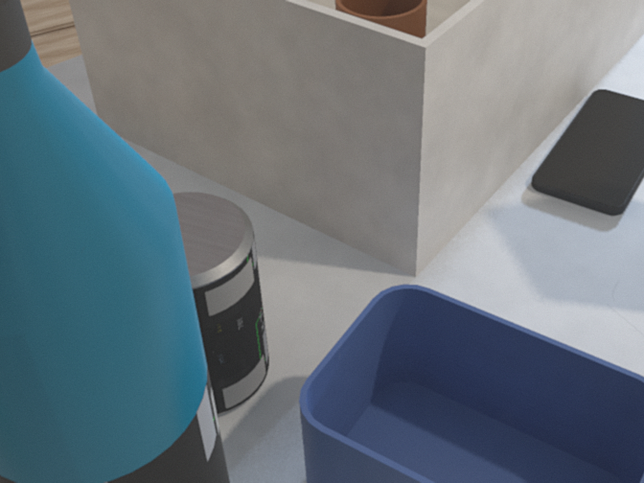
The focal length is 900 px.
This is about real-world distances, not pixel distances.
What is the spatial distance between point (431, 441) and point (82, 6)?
392mm

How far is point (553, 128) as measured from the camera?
70.0 centimetres

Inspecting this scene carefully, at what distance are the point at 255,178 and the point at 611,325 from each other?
259 mm

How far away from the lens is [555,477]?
470mm

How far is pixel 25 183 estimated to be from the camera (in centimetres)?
24.2

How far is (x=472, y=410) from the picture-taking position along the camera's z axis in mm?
504

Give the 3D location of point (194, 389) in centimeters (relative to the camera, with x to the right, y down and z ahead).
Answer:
(-4.5, 5.2, 31.7)

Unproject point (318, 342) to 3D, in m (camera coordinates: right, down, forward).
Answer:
(-0.002, 0.062, 0.550)

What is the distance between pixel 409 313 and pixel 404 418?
6.3cm

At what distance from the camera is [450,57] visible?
50.2 centimetres

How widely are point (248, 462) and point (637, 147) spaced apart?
14.91 inches

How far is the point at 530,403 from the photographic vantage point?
474 mm

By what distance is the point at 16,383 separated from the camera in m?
0.265

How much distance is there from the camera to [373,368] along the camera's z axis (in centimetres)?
49.4

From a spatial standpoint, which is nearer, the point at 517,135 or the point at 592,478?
the point at 592,478

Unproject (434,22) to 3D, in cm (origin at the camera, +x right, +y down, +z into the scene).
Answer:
(10.3, -20.1, 82.6)

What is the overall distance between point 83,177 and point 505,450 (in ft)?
1.027

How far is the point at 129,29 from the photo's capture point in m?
0.627

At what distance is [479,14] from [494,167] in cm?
14.3
